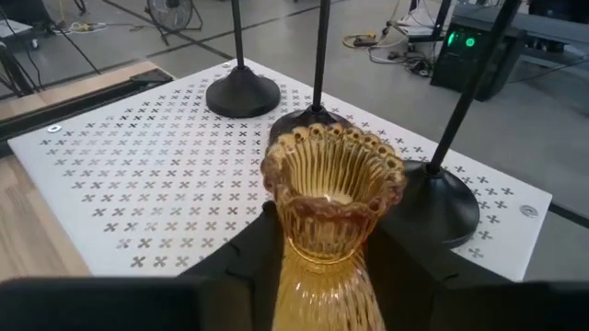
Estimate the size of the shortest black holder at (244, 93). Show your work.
Physical span ≈ 6.4 cm
Opposite edges: (206, 92), (279, 92)
Span in pixels = 279 − 206 = 73 px
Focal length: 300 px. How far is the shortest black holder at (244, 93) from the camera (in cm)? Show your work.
Depth = focal length × physical span ÷ span in pixels = 300 × 6.4 ÷ 73 = 26.3 cm
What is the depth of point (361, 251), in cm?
9.2
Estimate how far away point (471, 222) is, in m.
0.165
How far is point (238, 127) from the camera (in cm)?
24.3
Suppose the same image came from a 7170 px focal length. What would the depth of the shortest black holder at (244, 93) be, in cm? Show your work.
Depth = focal length × physical span ÷ span in pixels = 7170 × 6.4 ÷ 73 = 628.6 cm
